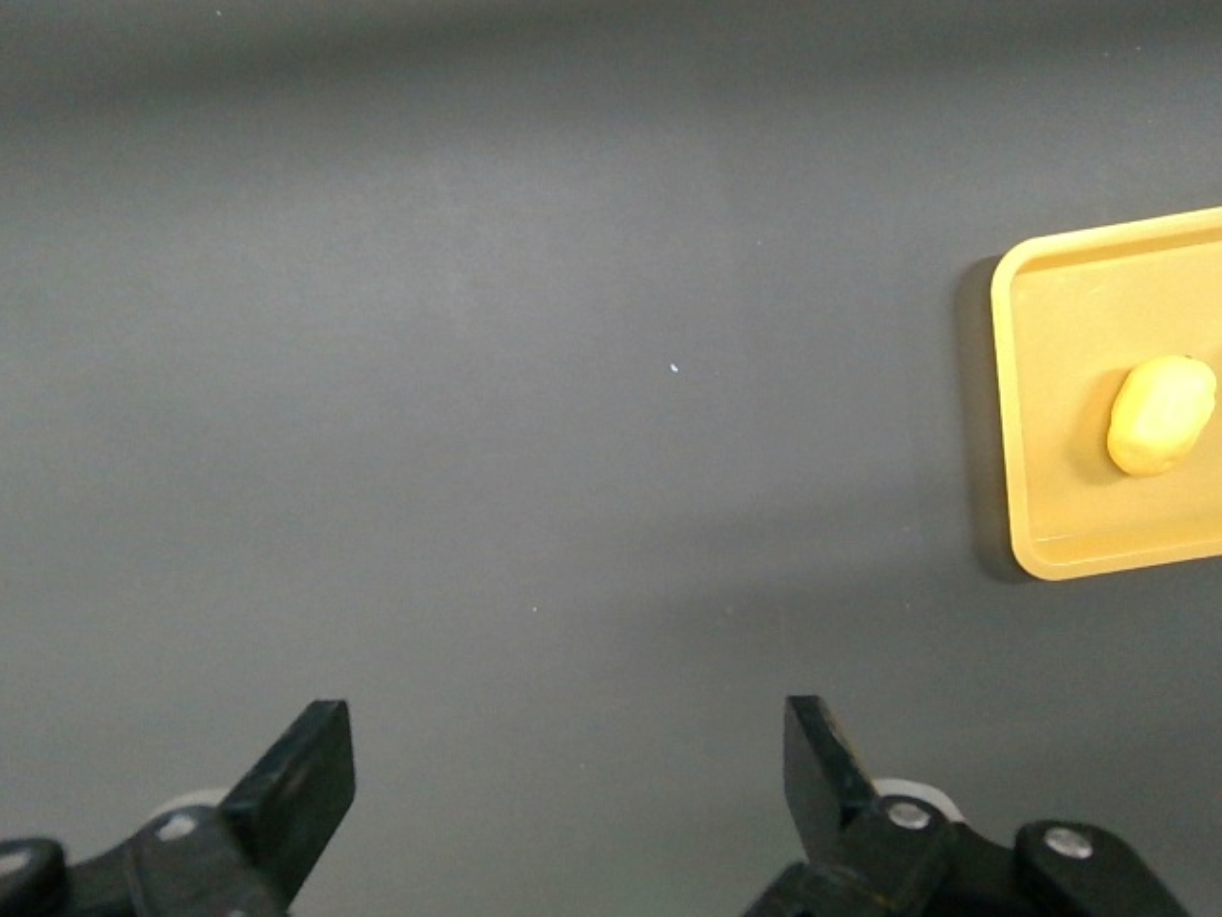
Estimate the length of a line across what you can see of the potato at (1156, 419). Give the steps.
True size ≈ 9.4 cm
Endpoints: (1129, 475), (1187, 357)
Size in pixels = √((1187 - 1129)² + (475 - 357)²) = 131 px
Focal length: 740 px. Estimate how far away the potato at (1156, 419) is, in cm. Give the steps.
Distance from the camera = focal length × true size / size in pixels = 740 × 9.4 / 131 = 53.1 cm
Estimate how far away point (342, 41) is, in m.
0.540
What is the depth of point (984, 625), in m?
0.605
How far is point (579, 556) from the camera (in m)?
0.596
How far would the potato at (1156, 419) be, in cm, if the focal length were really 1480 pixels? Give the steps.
Distance from the camera = focal length × true size / size in pixels = 1480 × 9.4 / 131 = 106.2 cm
